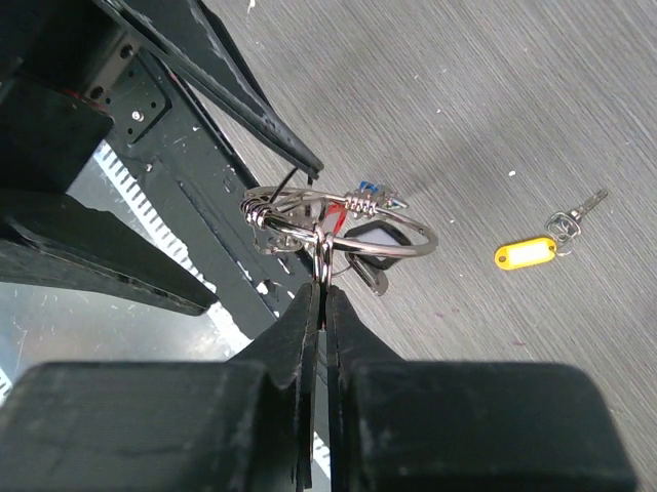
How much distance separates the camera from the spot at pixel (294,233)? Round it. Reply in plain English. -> Depth: 6 inches.
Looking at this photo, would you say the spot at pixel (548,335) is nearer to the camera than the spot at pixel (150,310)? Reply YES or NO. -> YES.
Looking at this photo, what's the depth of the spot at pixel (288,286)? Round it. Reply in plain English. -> Its depth is about 16 inches.
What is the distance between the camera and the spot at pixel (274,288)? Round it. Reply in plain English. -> Somewhere near 16 inches.
